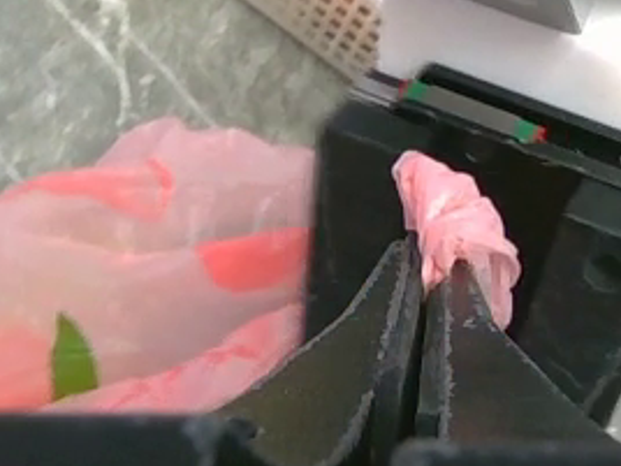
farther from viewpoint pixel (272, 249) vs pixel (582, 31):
Pixel (272, 249).
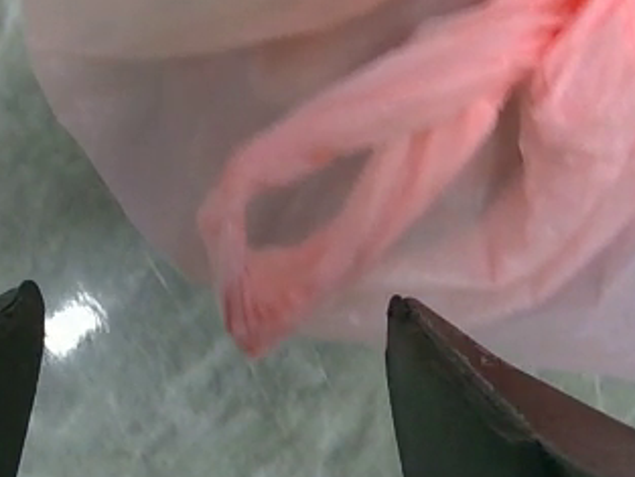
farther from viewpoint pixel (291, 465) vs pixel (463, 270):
Pixel (291, 465).
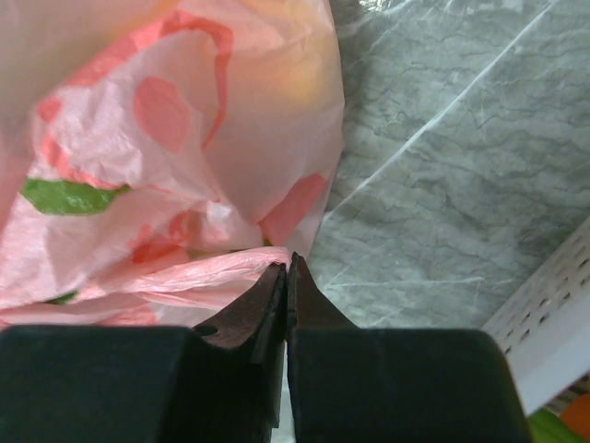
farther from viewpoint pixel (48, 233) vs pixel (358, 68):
Pixel (358, 68).
